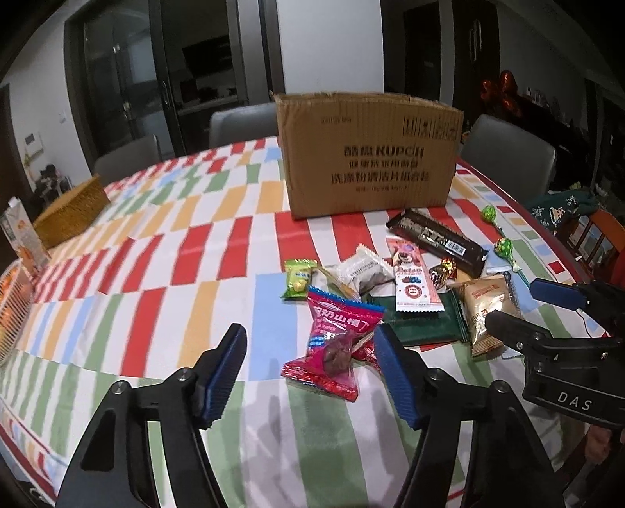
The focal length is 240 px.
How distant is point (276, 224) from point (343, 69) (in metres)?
1.318

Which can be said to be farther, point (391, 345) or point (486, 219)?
point (486, 219)

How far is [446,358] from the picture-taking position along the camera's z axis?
0.534ft

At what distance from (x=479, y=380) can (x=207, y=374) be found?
0.196m

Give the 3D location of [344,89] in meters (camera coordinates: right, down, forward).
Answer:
(0.207, -1.036, 1.121)

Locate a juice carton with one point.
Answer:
(22,238)

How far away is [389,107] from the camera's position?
208mm

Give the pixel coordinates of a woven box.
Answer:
(70, 215)

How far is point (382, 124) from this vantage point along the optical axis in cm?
22.3

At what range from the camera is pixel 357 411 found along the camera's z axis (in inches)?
5.67

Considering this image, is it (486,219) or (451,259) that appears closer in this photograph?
(451,259)

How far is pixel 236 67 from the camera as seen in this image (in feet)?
3.709

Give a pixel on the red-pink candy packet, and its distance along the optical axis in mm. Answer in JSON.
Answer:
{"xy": [332, 344], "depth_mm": 155}

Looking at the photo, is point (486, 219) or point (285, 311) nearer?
point (285, 311)

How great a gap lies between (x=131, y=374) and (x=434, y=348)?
274mm

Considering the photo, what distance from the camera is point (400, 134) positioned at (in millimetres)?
232

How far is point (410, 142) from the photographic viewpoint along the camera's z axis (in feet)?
0.788

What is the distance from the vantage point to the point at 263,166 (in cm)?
46.5

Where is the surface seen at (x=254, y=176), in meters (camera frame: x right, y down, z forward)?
(-0.104, -0.171, 0.430)

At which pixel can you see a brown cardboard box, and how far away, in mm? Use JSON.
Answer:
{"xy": [367, 152], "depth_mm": 248}

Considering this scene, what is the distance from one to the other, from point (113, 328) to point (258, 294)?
182 mm
